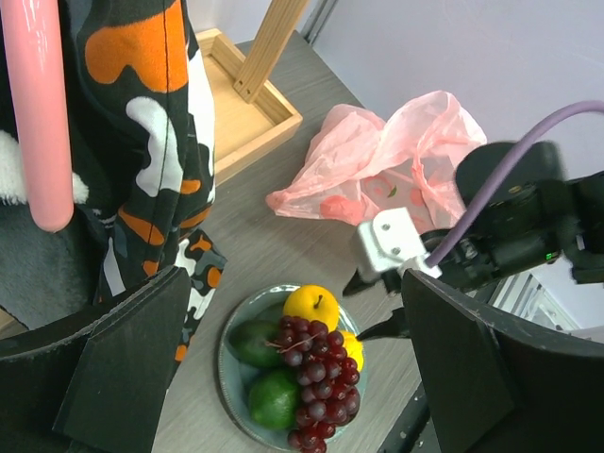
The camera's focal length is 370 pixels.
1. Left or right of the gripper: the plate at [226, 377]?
left
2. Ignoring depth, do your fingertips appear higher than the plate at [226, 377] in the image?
yes
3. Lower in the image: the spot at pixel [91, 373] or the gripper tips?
the spot at pixel [91, 373]
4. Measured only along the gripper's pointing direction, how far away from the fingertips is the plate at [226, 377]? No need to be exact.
approx. 3 inches
